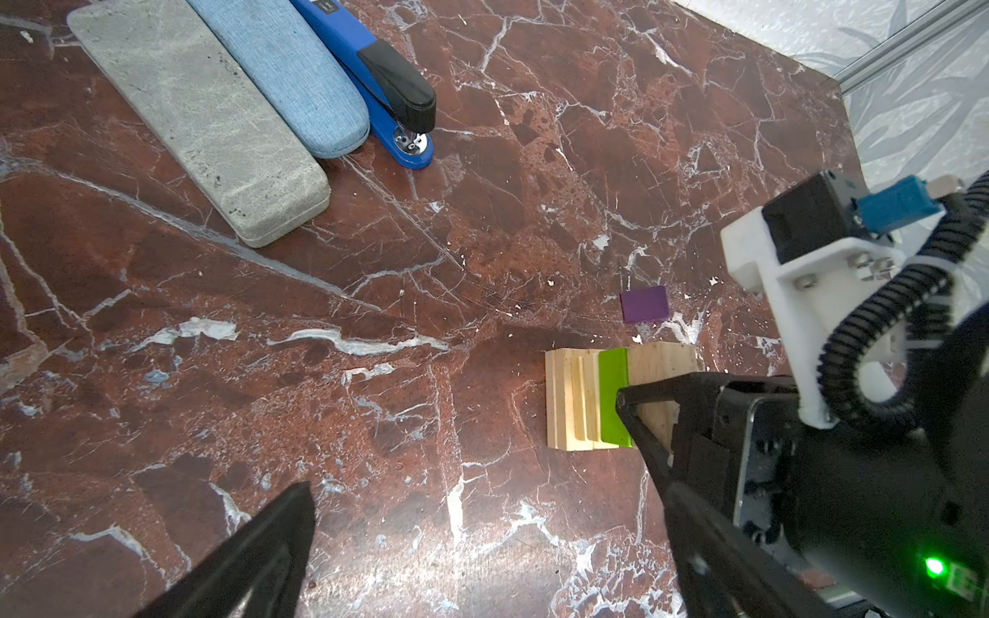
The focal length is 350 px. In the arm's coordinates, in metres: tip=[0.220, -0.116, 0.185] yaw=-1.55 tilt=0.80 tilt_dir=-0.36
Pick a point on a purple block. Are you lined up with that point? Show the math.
Purple block: at (644, 303)
Going straight down, the gripper lands at: (402, 445)
Offset right in the image ≈ 0.225 m
Offset up in the image ≈ 0.118 m
Image right, in the arm's axes = (cos(yaw), sin(yaw)) = (cos(-1.55), sin(-1.55)) = (0.021, -1.000)
Image up, in the arm's axes = (-sin(yaw), cos(yaw)) = (1.000, 0.021)
Move = offset right × image right + offset up × image up = 0.225 × (0.021, -1.000) + 0.118 × (1.000, 0.021) = (0.123, -0.223) m
New position = tip + move = (0.220, -0.116) + (0.123, -0.223) = (0.343, -0.339) m
Length of the move = √(0.123² + (-0.223)²) = 0.255 m
Lined up (within 0.02 m)? 0.255 ≥ 0.02, so no
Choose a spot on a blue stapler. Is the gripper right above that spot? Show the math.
Blue stapler: at (396, 91)
Going straight down, the gripper lands at: (402, 445)
Offset right in the image ≈ -0.026 m
Offset up in the image ≈ 0.232 m
Image right, in the arm's axes = (cos(yaw), sin(yaw)) = (cos(-1.55), sin(-1.55)) = (0.021, -1.000)
Image up, in the arm's axes = (-sin(yaw), cos(yaw)) = (1.000, 0.021)
Move = offset right × image right + offset up × image up = -0.026 × (0.021, -1.000) + 0.232 × (1.000, 0.021) = (0.231, 0.031) m
New position = tip + move = (0.220, -0.116) + (0.231, 0.031) = (0.451, -0.085) m
Length of the move = √(0.231² + 0.031²) = 0.233 m
Lined up (within 0.02 m)? 0.233 ≥ 0.02, so no
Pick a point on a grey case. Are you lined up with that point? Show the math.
Grey case: at (149, 41)
Going straight down, the gripper lands at: (402, 445)
Offset right in the image ≈ -0.178 m
Offset up in the image ≈ 0.239 m
Image right, in the arm's axes = (cos(yaw), sin(yaw)) = (cos(-1.55), sin(-1.55)) = (0.021, -1.000)
Image up, in the arm's axes = (-sin(yaw), cos(yaw)) = (1.000, 0.021)
Move = offset right × image right + offset up × image up = -0.178 × (0.021, -1.000) + 0.239 × (1.000, 0.021) = (0.235, 0.183) m
New position = tip + move = (0.220, -0.116) + (0.235, 0.183) = (0.455, 0.067) m
Length of the move = √(0.235² + 0.183²) = 0.298 m
Lined up (within 0.02 m)? 0.298 ≥ 0.02, so no
